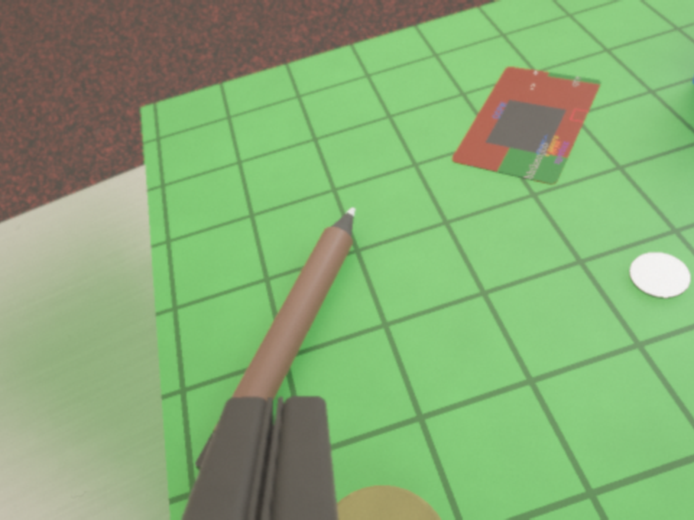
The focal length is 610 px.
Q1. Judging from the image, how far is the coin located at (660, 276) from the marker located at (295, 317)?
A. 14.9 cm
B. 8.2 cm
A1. A

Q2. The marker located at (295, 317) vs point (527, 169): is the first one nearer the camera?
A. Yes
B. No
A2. A

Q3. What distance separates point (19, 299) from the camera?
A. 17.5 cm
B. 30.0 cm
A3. B

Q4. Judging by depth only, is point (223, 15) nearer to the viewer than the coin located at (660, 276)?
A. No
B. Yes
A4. A

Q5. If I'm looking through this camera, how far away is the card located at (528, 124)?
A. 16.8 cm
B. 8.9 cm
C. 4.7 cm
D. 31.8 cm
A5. D

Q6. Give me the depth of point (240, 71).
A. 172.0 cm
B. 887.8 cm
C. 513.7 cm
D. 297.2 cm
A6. A

